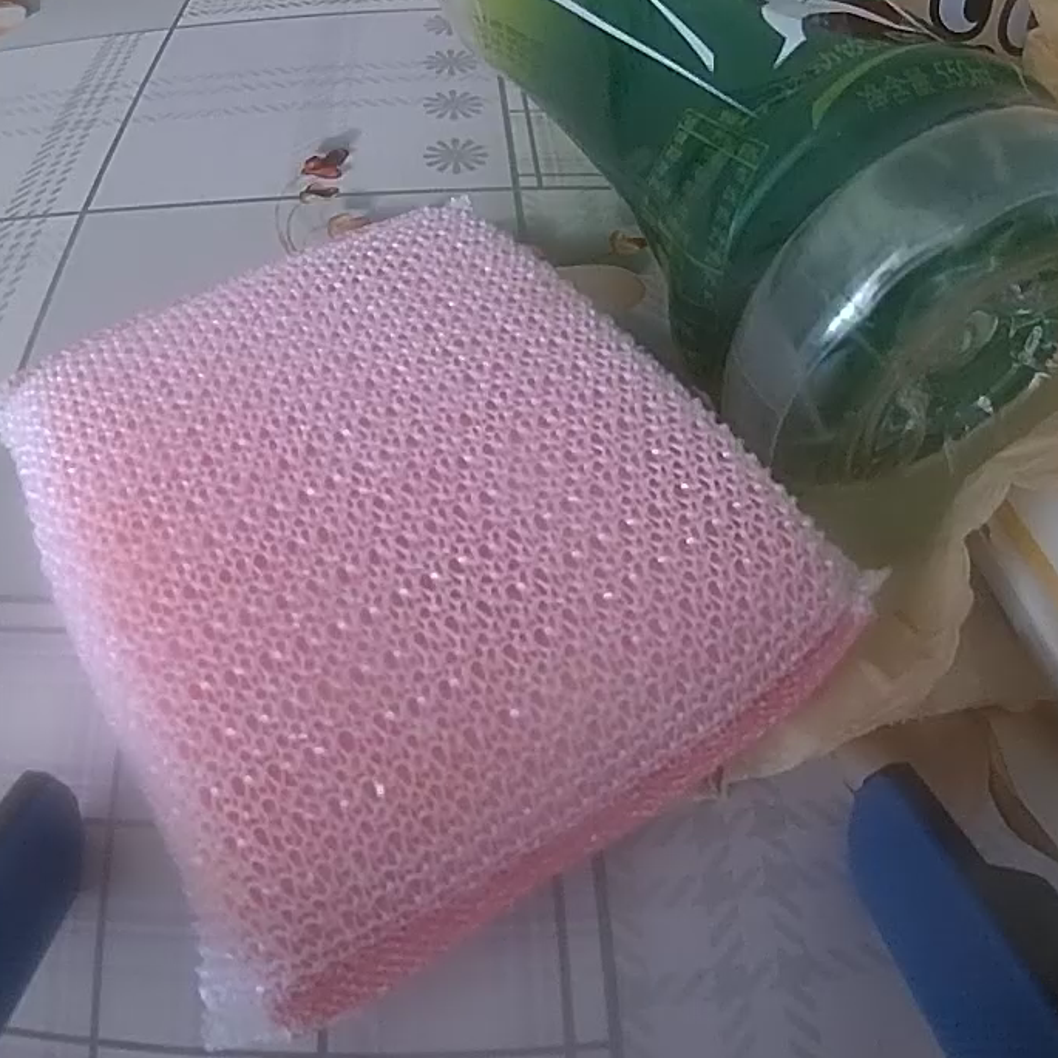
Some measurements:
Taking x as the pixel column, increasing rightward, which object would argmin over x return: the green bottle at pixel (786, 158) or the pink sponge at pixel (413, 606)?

the pink sponge

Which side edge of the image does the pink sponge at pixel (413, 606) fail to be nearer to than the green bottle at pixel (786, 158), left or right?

right

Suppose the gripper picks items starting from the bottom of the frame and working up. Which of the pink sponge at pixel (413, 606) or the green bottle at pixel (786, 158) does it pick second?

the green bottle

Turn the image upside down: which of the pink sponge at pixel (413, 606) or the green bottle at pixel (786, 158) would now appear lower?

the green bottle

